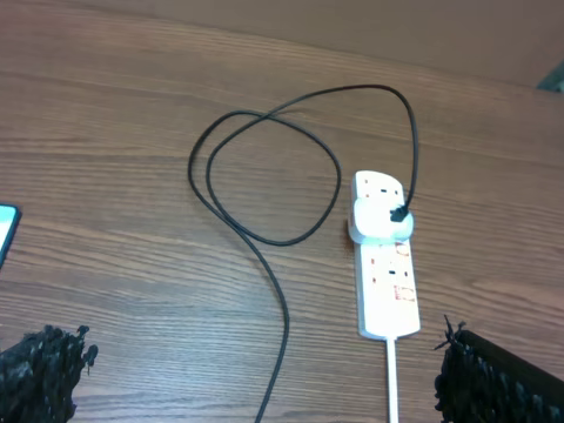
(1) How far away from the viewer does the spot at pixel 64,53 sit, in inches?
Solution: It's about 21.0 in away.
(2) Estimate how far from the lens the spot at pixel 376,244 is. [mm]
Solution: The depth is 447 mm.
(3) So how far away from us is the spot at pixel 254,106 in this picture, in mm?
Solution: About 546 mm.
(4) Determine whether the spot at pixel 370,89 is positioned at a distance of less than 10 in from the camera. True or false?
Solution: false
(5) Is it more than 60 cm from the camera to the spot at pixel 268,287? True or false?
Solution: false
